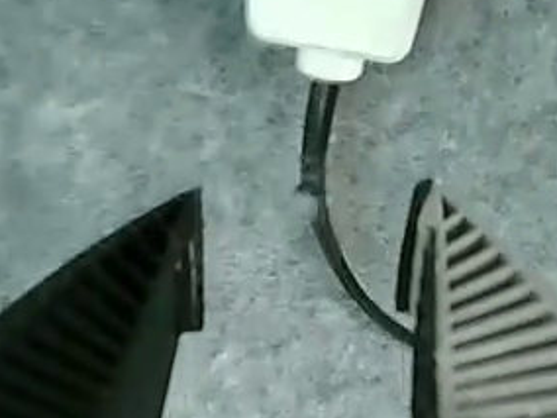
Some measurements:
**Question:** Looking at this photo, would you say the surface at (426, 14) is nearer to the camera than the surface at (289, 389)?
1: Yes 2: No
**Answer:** 1: Yes

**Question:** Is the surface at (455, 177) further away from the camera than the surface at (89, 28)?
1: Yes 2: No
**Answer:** 1: Yes

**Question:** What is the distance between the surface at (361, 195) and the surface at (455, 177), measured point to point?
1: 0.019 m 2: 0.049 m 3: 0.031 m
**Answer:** 1: 0.019 m

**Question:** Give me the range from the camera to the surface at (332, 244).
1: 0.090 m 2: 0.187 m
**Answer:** 2: 0.187 m

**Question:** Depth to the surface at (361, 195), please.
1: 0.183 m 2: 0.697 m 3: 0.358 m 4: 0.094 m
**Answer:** 1: 0.183 m

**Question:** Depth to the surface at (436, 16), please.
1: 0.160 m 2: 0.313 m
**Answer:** 1: 0.160 m

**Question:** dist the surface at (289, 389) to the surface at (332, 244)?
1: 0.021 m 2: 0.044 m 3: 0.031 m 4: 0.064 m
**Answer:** 2: 0.044 m

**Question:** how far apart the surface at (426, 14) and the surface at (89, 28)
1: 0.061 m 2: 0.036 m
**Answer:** 1: 0.061 m

